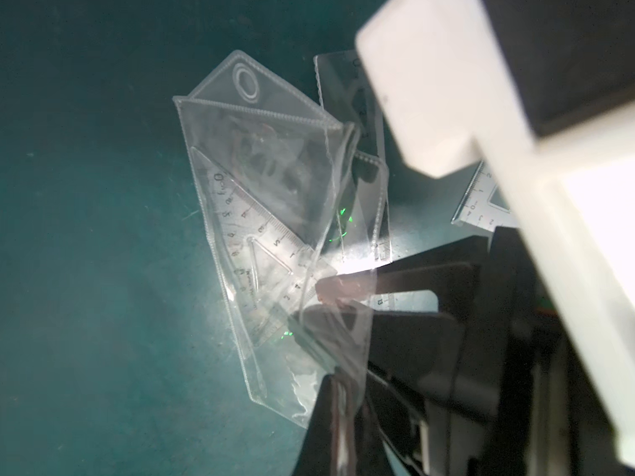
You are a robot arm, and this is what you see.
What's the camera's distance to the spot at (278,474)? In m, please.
0.227 m
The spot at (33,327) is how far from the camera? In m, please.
0.144 m
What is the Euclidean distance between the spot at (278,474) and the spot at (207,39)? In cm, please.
27.3 cm
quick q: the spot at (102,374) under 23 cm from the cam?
Yes
